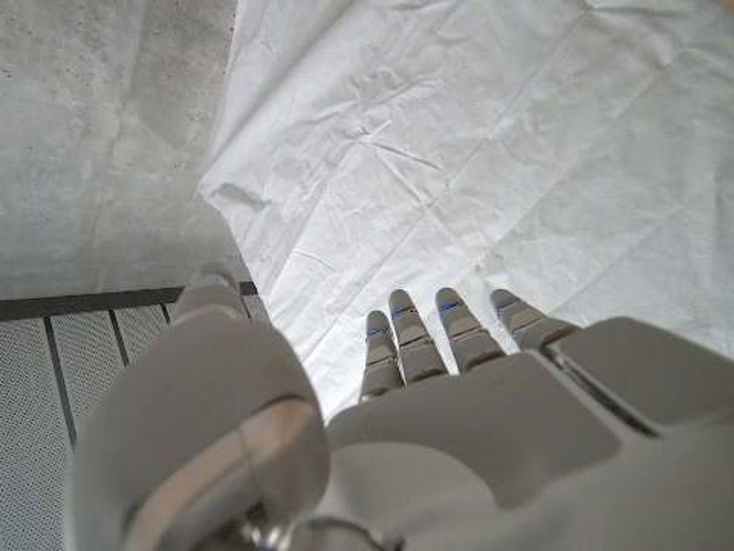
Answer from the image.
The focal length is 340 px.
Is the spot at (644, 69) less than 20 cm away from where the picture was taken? no
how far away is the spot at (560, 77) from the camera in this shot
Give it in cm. 46.8 cm
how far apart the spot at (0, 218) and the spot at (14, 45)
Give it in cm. 47.9 cm
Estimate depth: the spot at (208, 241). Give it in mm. 1480 mm
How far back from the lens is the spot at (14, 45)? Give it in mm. 716 mm
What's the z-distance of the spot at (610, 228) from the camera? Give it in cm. 43.6 cm
